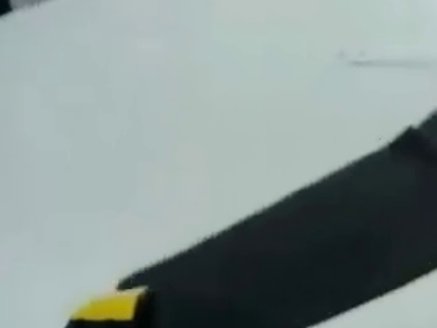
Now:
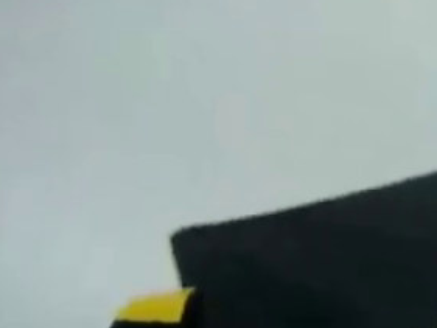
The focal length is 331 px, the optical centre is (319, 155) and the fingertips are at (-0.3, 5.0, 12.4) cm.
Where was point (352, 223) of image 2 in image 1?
[255, 244]
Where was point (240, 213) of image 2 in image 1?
[171, 251]
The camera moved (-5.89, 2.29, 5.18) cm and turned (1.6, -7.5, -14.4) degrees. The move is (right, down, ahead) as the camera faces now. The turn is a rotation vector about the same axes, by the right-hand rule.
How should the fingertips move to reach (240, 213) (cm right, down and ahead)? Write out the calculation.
Same point in image 1: (171, 251)
Lens distortion: too large to triangulate
Depth by eye ≈ 19.2 cm
Right of the camera ≈ -4.7 cm
Down from the camera ≈ 3.5 cm
Offset = (right, down, depth) - fingertips = (-4.7, 3.5, 19.2) - (-0.3, 5.0, 12.4) = (-4.4, -1.5, 6.8) cm
Between the fingers? no
